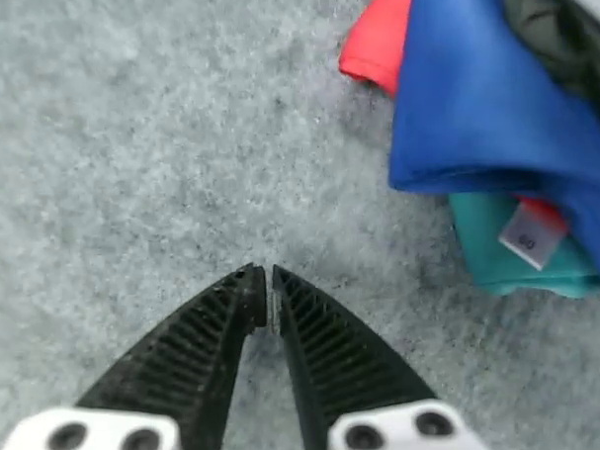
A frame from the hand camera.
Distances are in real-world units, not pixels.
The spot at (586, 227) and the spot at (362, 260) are 0.060 meters apart.
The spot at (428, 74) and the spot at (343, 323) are 0.059 meters apart.
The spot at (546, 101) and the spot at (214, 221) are 0.088 meters apart.
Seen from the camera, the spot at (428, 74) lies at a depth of 0.096 meters.
